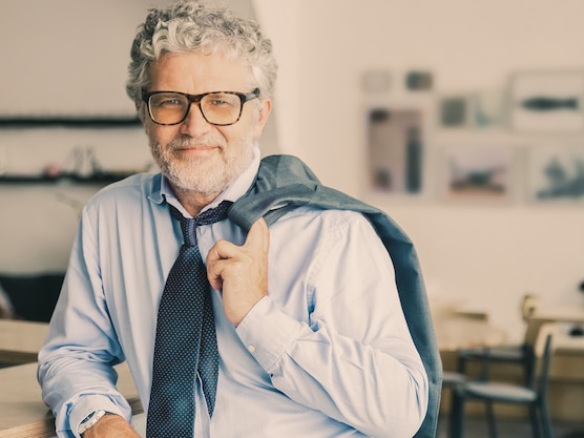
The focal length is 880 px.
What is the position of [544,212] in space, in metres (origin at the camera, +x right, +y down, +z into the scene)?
(1.95, -0.05, 6.83)

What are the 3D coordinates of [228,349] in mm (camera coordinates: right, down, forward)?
(-119, 245, 1662)

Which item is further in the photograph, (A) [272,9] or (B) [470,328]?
(A) [272,9]

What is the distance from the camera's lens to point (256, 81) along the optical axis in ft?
5.74

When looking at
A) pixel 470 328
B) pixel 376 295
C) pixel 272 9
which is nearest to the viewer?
pixel 376 295

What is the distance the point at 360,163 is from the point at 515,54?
1.48 m

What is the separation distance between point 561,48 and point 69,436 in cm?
590

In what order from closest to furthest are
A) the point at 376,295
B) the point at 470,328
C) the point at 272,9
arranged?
the point at 376,295 < the point at 470,328 < the point at 272,9

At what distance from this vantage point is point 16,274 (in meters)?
7.33

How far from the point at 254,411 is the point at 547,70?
5.71m

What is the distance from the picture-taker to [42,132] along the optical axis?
7.34m

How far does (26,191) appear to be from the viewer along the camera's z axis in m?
7.38

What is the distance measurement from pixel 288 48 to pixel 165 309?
556cm

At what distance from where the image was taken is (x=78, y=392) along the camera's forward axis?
5.40ft

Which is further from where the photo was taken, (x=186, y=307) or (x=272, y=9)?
(x=272, y=9)

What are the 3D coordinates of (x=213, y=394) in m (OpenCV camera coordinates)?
(-0.15, 0.33, 1.64)

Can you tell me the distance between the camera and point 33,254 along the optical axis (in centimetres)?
737

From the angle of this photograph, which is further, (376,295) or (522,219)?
(522,219)

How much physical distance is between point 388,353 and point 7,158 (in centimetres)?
645

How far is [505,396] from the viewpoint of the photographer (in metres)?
4.69

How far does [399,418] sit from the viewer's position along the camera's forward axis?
5.00 feet

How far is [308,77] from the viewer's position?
7316 millimetres

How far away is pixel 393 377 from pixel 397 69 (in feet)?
19.1
